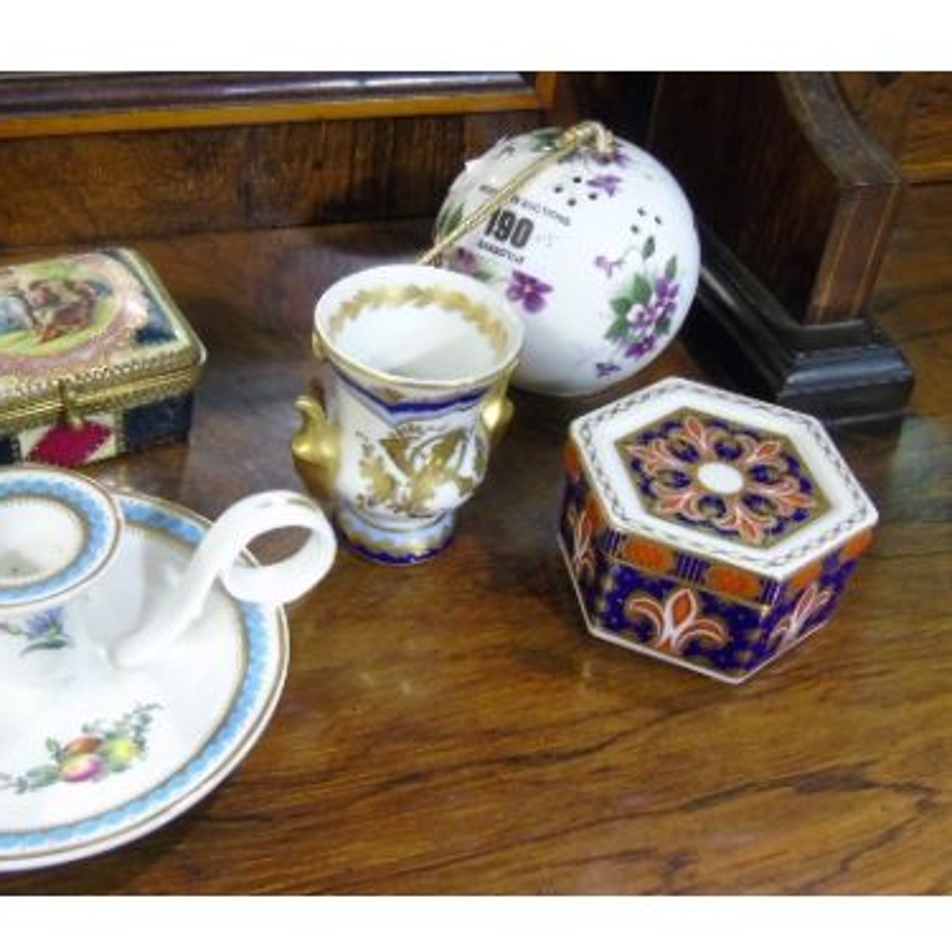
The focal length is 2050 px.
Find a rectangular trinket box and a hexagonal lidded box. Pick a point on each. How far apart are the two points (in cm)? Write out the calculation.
Rectangular trinket box: pixel (39, 364), depth ≈ 54.0 cm
Hexagonal lidded box: pixel (709, 526), depth ≈ 50.4 cm
Difference in the image plane ≈ 17.5 cm
Depth difference = 54.0 - 50.4 = 3.6 cm
Total distance = sqrt(difference in the image plane^2 + depth difference^2) = sqrt(17.5^2 + 3.6^2) = 17.9 cm
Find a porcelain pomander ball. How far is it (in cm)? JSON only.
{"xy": [580, 257], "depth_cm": 54.7}
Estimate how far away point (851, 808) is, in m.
0.49
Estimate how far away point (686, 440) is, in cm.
53.1
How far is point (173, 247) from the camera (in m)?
0.65
